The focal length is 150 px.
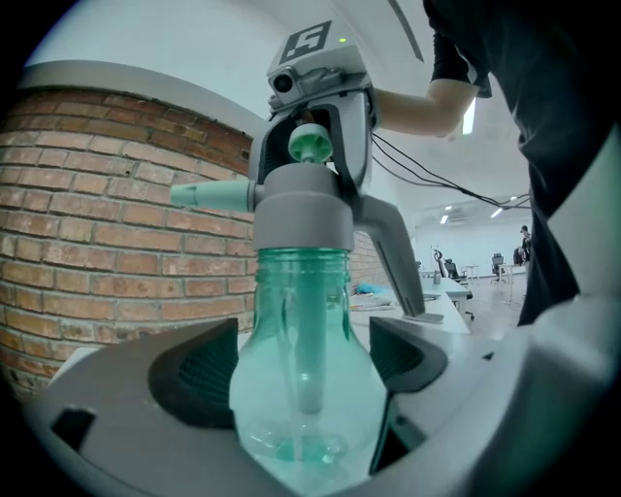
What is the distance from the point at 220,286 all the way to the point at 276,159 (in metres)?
0.389

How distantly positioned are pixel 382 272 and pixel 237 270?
5.444 feet

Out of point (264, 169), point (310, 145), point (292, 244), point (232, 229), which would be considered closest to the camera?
point (292, 244)

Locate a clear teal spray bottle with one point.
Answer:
(302, 321)

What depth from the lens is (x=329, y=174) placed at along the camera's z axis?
7.9 cm

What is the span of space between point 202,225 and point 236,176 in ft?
0.686

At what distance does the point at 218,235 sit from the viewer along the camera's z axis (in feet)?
1.286

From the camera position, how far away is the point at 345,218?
0.081 m

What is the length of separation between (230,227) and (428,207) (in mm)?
3665

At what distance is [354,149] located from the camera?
76 mm

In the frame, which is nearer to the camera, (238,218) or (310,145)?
(310,145)

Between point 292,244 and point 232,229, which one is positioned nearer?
point 292,244

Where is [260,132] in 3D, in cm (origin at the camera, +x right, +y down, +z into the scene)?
(-4.9, -12.0, 12.3)

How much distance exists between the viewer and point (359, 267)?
1106 mm

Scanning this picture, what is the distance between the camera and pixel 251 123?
38.0 centimetres

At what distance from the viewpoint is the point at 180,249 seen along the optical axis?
31.1 cm

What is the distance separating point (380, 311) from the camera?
60.3cm

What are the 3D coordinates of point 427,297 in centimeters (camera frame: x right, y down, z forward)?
(70.2, 29.0, 70.3)
